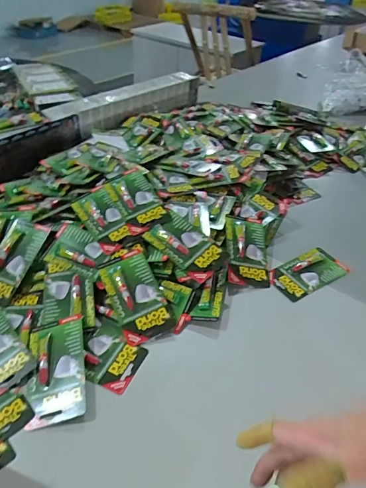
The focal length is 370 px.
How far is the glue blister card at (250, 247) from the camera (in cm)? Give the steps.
Opposite edges: (243, 218), (250, 285)
Actual size ≈ 13.4 cm
Size in the image = sqrt((250 - 243)^2 + (285 - 218)^2) = 67 px
Distance = focal length * actual size / size in the image = 370 * 13.4 / 67 = 74.0 cm
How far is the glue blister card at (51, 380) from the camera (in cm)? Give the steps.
Opposite edges: (55, 325), (55, 425)
Actual size ≈ 14.9 cm
Size in the image = 425 - 325 = 100 px
Distance = focal length * actual size / size in the image = 370 * 14.9 / 100 = 55.1 cm
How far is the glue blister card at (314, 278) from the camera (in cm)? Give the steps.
Opposite edges: (277, 289), (335, 258)
Actual size ≈ 13.0 cm
Size in the image = sqrt((335 - 277)^2 + (289 - 258)^2) = 66 px
Distance = focal length * actual size / size in the image = 370 * 13.0 / 66 = 72.9 cm
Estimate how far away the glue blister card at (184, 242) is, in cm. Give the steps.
Opposite edges: (154, 225), (206, 280)
Actual size ≈ 14.0 cm
Size in the image = sqrt((206 - 154)^2 + (280 - 225)^2) = 76 px
Distance = focal length * actual size / size in the image = 370 * 14.0 / 76 = 68.2 cm
